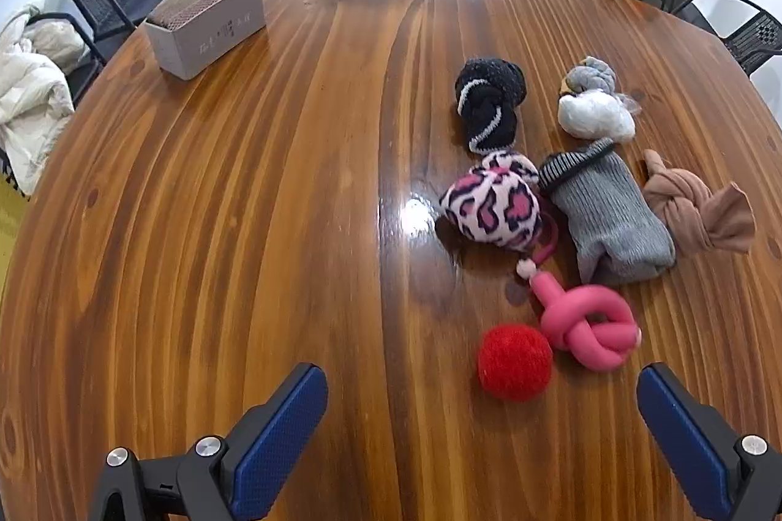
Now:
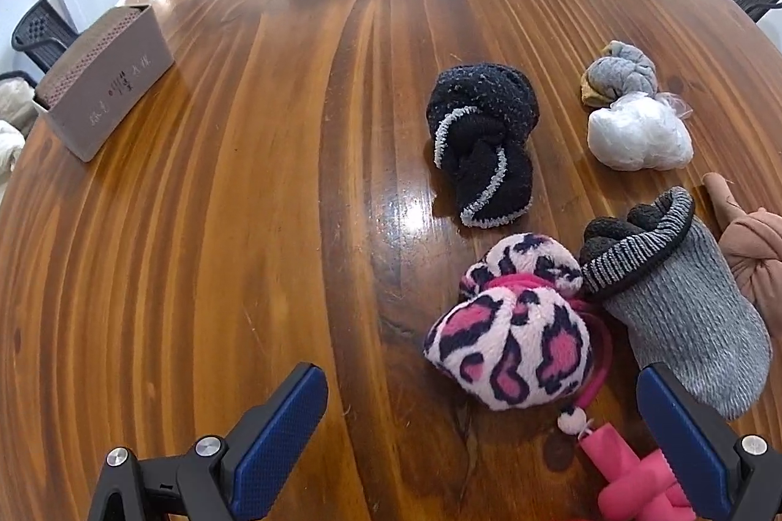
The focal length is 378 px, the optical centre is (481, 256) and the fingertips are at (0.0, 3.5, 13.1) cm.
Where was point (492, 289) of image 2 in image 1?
[483, 171]
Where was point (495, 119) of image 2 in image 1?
[497, 88]
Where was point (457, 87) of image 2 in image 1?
[477, 67]
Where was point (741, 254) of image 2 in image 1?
[657, 192]
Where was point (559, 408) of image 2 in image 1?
[517, 257]
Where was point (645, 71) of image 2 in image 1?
[605, 77]
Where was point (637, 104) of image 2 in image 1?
[593, 95]
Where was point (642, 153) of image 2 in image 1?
[593, 126]
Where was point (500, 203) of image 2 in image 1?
[495, 140]
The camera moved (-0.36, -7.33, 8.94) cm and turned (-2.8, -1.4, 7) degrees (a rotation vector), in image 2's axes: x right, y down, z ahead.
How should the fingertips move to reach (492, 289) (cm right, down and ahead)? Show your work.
Match in image 1: (483, 171)
Lens distortion: small
Corrected for the turn = (483, 171) rotated by (2.8, 1.4, -7) degrees = (481, 151)
Disparity in y = 151 - 289 = -138 px
Pixels from centre = 151 - 256 = -105 px
Depth = (focal length * move down - pixels from centre * move ahead) / disparity = (378 * (-7.33) - (-105) * 8.94) / (-138) = (-2770.74 - (-938.7)) / (-138) = -1832.04 / (-138) = 13.3 cm
Right of the camera = (x - centre x) * depth / focal length = (492 - 481) * 13.3 / 378 = 0.4 cm
Down from the camera = (y - centre y) * depth / focal length = (289 - 256) * 13.3 / 378 = 1.2 cm
Offset = (right, down, depth) - fingertips = (0.4, 1.2, 13.3) - (0.0, 3.5, 13.1) = (0.4, -2.3, 0.2) cm
Is that point where the fingertips would close? no
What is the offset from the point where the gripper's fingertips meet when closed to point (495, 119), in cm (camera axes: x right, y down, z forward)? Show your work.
Match in image 1: (497, 88)
Lens distortion: too large to triangulate
Estimated depth: about 15.2 cm
Right of the camera: about 0.6 cm
Down from the camera: about -5.8 cm
Offset = (right, down, depth) - fingertips = (0.6, -5.8, 15.2) - (0.0, 3.5, 13.1) = (0.6, -9.3, 2.1) cm
Is that point where the fingertips would close? no
